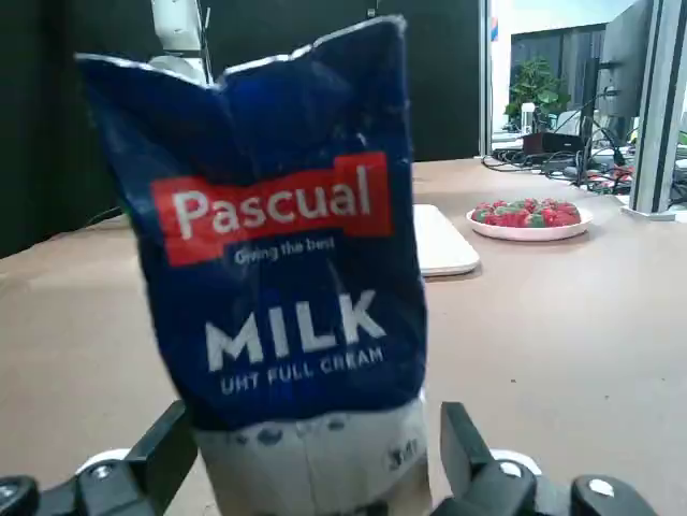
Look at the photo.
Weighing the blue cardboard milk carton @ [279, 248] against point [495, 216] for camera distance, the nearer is the blue cardboard milk carton @ [279, 248].
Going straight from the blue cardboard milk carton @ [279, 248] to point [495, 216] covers 590 mm.
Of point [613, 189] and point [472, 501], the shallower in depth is point [472, 501].
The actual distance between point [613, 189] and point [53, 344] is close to 1001 mm.
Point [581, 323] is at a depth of 356 mm.
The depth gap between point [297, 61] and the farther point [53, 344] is 320 mm.
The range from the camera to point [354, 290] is 103 mm.
